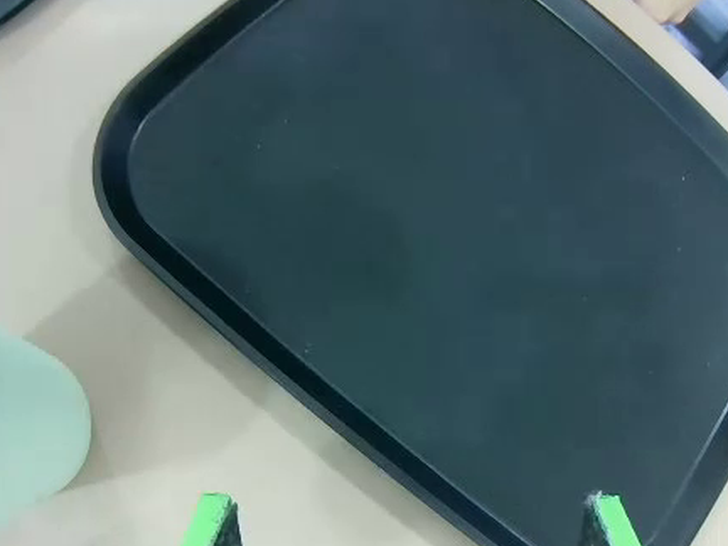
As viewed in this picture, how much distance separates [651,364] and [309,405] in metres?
0.170

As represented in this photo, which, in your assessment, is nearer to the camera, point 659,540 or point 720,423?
point 659,540

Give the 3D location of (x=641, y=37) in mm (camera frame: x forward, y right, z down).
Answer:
(330, 166, -149)

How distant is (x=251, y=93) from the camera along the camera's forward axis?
11.25 inches

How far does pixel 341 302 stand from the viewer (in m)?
0.268

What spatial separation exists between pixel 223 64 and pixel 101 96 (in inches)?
2.50

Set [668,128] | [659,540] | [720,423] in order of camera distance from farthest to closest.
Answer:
[668,128] → [720,423] → [659,540]

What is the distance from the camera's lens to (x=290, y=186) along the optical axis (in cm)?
27.7

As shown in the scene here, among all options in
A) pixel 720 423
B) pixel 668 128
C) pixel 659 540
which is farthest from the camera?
pixel 668 128

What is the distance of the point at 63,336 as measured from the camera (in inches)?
9.93

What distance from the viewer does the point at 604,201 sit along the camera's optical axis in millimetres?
296

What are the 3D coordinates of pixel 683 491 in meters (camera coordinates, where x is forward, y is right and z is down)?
(0.265, 0.161, 0.109)

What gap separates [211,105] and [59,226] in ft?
0.301

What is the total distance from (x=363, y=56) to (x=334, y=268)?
0.112 meters

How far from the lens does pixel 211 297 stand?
25.8 cm

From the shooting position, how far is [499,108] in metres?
0.301

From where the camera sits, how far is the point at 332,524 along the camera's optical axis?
0.249 metres

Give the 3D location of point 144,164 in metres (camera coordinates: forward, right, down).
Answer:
(0.271, -0.103, -0.052)

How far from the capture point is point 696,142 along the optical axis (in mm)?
314

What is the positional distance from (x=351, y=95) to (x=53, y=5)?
180 mm

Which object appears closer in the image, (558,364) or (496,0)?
(558,364)

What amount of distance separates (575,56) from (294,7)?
157 millimetres

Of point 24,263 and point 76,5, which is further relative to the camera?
point 76,5
